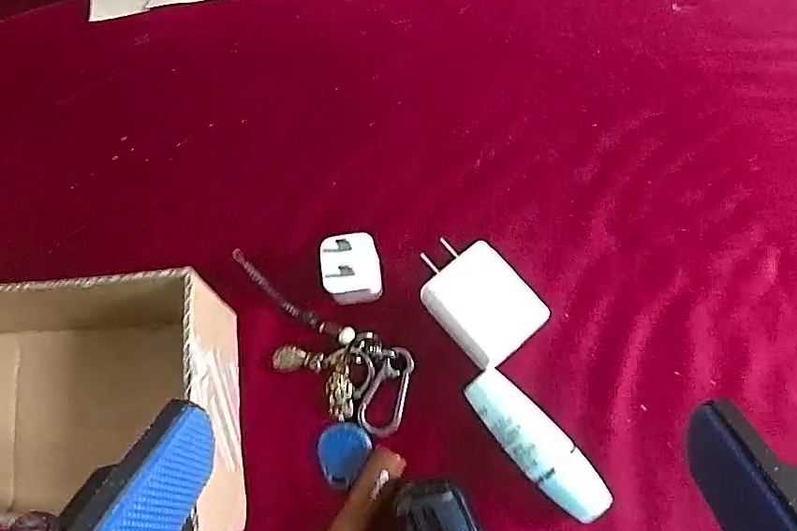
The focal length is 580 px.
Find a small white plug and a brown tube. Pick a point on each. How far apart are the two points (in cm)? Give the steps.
Small white plug: pixel (477, 296), depth ≈ 27.0 cm
Brown tube: pixel (383, 469), depth ≈ 24.9 cm
Difference across the image ≈ 9.0 cm
Depth difference = 27.0 - 24.9 = 2.1 cm
Distance = √(difference across the image² + depth difference²) = √(9.0² + 2.1²) = 9.2 cm
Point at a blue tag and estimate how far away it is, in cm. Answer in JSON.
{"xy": [342, 444], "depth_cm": 26.3}
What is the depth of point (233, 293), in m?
0.29
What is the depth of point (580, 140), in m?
0.33
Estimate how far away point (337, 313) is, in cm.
29.0
